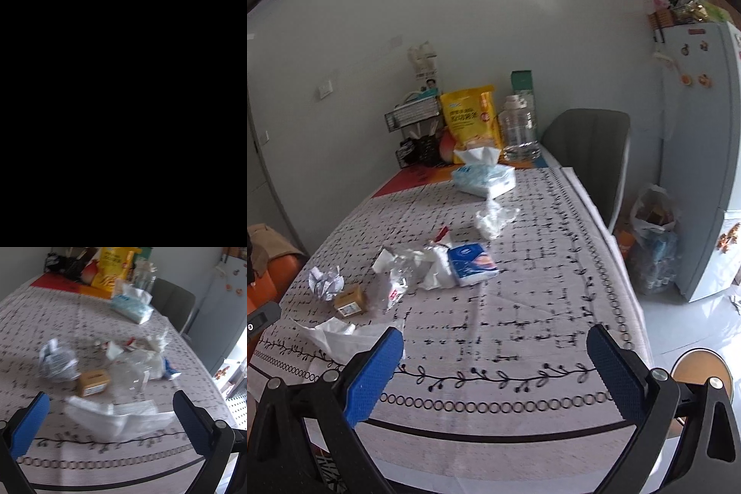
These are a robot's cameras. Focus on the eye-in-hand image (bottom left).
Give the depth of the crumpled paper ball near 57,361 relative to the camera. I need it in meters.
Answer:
0.219 meters
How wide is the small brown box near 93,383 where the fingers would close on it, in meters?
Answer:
0.037 meters
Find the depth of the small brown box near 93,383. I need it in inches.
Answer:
9.0 inches
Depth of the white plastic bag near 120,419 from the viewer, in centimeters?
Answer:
16.2 centimeters
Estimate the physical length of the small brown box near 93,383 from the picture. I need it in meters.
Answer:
0.053 meters
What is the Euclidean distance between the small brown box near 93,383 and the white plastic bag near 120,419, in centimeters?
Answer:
8.0 centimeters
